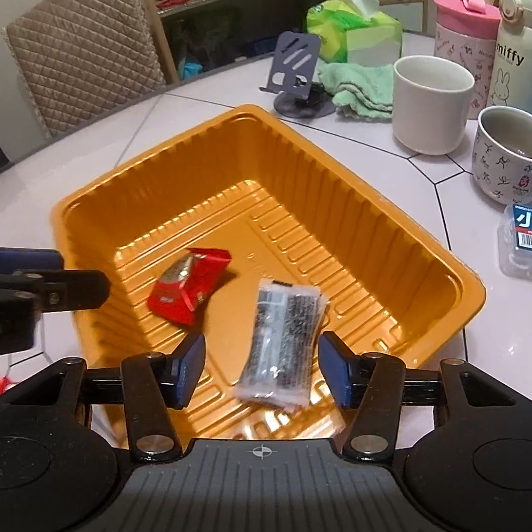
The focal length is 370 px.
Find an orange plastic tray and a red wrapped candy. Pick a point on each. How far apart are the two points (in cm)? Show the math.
Orange plastic tray: pixel (145, 167), depth ~ 30.8 cm
Red wrapped candy: pixel (186, 285), depth ~ 25.7 cm
Offset in the image plane ~ 11.0 cm
Depth offset = 30.8 - 25.7 = 5.1 cm
Straight-line distance = sqrt(offset in the image plane**2 + depth offset**2) = sqrt(11.0**2 + 5.1**2) = 12.1 cm
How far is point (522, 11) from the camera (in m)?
0.219
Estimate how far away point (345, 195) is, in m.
0.250
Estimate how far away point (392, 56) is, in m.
0.456
